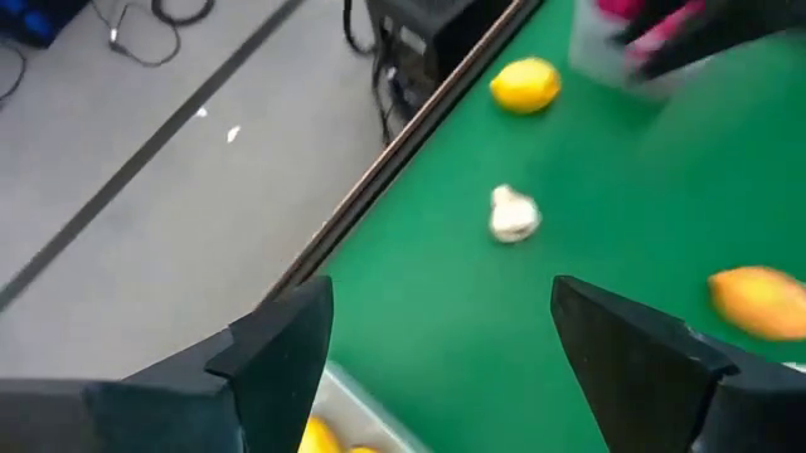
Q: Scanning the photo bottom row first and moving up, which gets encountered later, the yellow fruit near column 524, row 87 or the garlic bulb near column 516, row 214?
A: The yellow fruit.
Q: Which image half, left or right, should the arm drop a lid in so it is on the other side from the yellow fruit near column 524, row 87?
A: Left.
